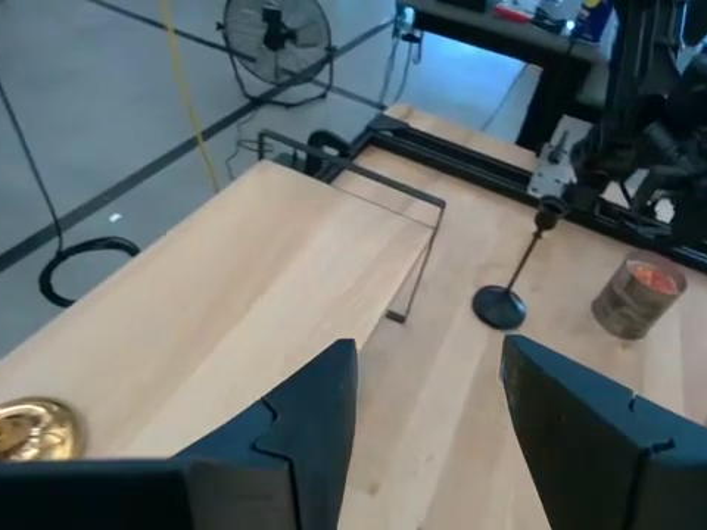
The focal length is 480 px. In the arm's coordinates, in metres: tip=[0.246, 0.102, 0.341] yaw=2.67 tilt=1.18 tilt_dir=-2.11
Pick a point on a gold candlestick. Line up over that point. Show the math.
Gold candlestick: at (22, 432)
Spot straight below the gripper: below the image
Offset right in the image ≈ -0.182 m
Offset up in the image ≈ 0.063 m
Image right, in the arm's axes = (cos(yaw), sin(yaw)) = (cos(2.67), sin(2.67)) = (-0.891, 0.454)
Image up, in the arm's axes = (-sin(yaw), cos(yaw)) = (-0.454, -0.891)
Move = offset right × image right + offset up × image up = -0.182 × (-0.891, 0.454) + 0.063 × (-0.454, -0.891) = (0.134, -0.139) m
Target = tip + move = (0.246, 0.102) + (0.134, -0.139) = (0.380, -0.037) m
Distance to move = √(0.134² + (-0.139)²) = 0.193 m
Lined up before the move (within 0.02 m)? 0.193 ≥ 0.02, so no
